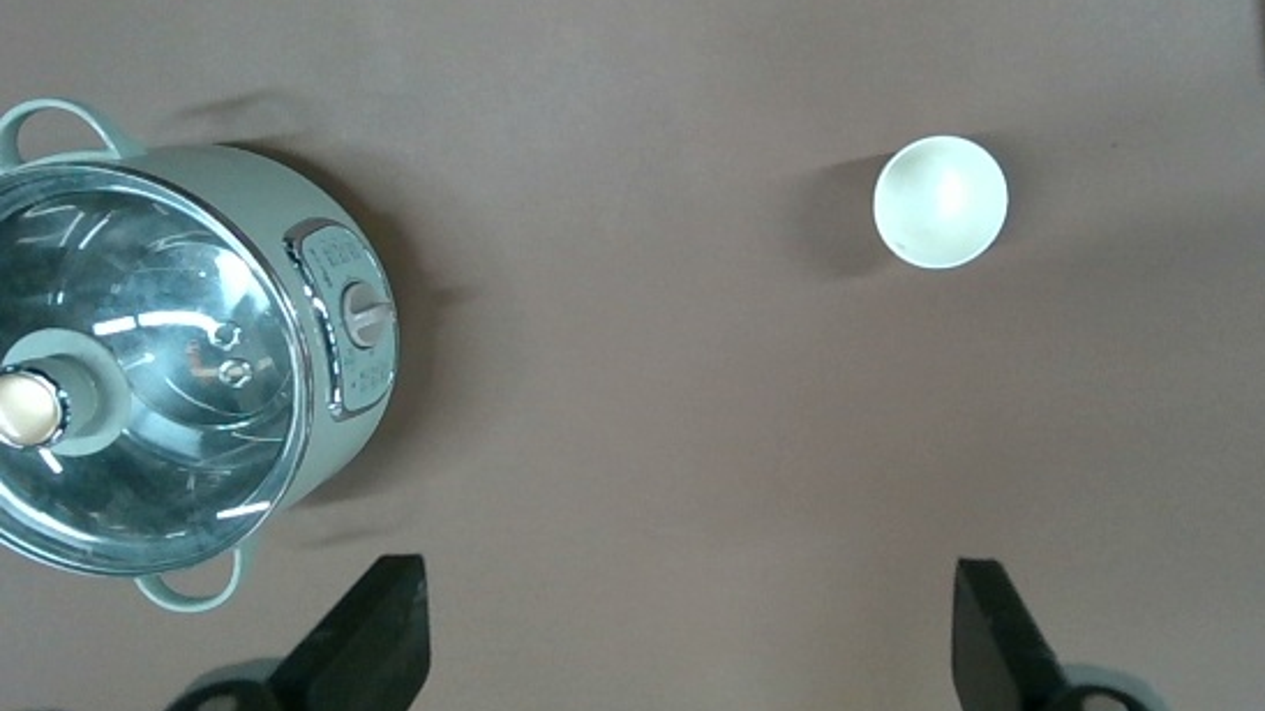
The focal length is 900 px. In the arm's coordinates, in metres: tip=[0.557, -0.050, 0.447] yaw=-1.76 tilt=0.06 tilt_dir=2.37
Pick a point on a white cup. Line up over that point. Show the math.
White cup: pixel (940, 195)
Where the gripper would land: (754, 266)
Error right in the image ≈ 0.119 m
Error up in the image ≈ 0.048 m
Image right, in the arm's axes = (cos(yaw), sin(yaw)) = (cos(-1.76), sin(-1.76)) = (-0.188, -0.982)
Image up, in the arm's axes = (-sin(yaw), cos(yaw)) = (0.982, -0.188)
Move = error right × image right + error up × image up = 0.119 × (-0.188, -0.982) + 0.048 × (0.982, -0.188) = (0.025, -0.126) m
Target = tip + move = (0.557, -0.050) + (0.025, -0.126) = (0.582, -0.176) m
Distance to move = √(0.025² + (-0.126)²) = 0.128 m
Lined up to begin with (within 0.02 m)? 0.128 ≥ 0.02, so no
